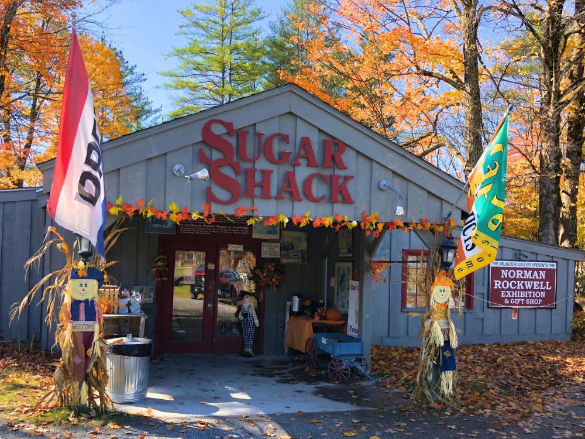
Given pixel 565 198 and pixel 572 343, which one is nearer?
pixel 572 343

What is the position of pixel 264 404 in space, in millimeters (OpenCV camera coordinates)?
(-374, 2477, 7383)

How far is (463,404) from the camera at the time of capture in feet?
24.9

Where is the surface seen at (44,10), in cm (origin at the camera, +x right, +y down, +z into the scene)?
(-717, -604, 1580)

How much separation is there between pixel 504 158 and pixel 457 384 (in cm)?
375

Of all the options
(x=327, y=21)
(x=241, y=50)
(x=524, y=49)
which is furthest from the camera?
(x=241, y=50)

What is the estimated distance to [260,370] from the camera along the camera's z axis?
9.67 m

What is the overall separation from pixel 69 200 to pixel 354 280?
550 cm

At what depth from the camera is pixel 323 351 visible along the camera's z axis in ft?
31.2

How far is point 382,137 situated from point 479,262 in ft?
7.71

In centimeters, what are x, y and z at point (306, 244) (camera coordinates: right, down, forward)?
(29, 54, 1160)

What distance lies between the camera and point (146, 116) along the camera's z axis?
98.6ft

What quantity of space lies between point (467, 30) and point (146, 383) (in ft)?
40.1

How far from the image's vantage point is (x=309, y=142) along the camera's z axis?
785 cm

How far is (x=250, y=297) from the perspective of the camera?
10882 mm

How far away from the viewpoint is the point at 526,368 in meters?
10.3

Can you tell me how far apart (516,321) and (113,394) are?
9.78 meters

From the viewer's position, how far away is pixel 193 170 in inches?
286

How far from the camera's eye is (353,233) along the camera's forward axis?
1001 cm

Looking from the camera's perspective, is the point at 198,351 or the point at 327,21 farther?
the point at 327,21

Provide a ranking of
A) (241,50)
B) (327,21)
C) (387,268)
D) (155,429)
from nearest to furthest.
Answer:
(155,429) → (387,268) → (327,21) → (241,50)

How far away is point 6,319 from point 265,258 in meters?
4.89

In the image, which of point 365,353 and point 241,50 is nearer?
point 365,353
